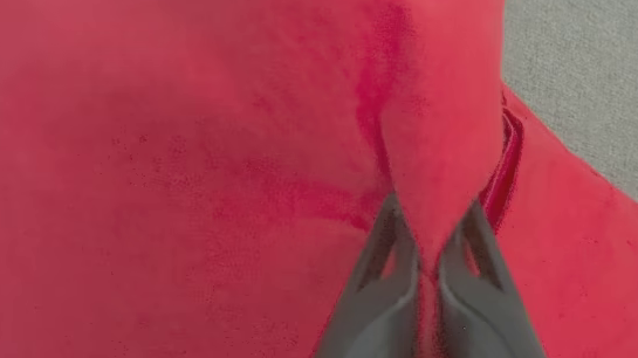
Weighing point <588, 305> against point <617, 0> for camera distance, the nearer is point <588, 305>.
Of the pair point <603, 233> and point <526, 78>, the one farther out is point <526, 78>.
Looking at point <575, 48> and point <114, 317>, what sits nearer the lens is point <114, 317>.
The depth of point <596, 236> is 23.3 centimetres.
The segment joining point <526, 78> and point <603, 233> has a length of 8.5 centimetres.
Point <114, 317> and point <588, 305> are 17.8 centimetres apart.
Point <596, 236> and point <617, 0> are 16.6 centimetres apart.
